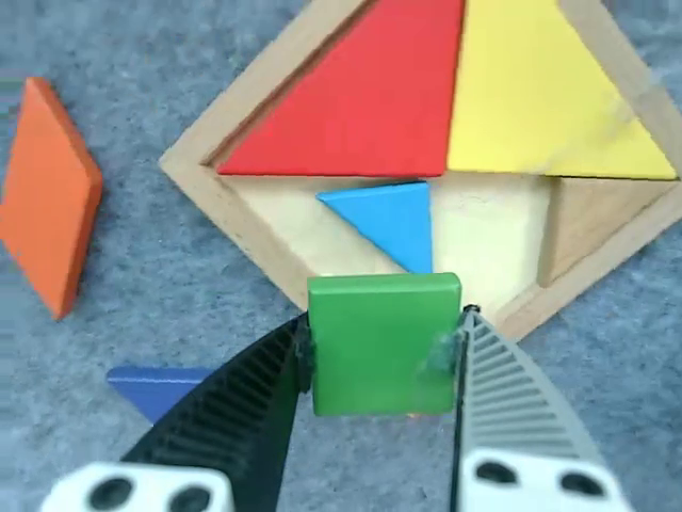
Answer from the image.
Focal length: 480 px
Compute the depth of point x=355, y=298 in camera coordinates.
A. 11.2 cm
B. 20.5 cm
A
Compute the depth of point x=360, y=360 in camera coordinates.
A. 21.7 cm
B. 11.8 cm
B
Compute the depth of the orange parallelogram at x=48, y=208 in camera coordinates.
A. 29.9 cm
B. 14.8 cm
B
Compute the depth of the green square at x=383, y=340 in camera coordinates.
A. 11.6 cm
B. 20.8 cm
A
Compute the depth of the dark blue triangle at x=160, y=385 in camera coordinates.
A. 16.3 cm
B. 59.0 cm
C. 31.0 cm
A
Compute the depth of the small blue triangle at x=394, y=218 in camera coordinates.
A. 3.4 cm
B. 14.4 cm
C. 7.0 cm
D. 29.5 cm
B
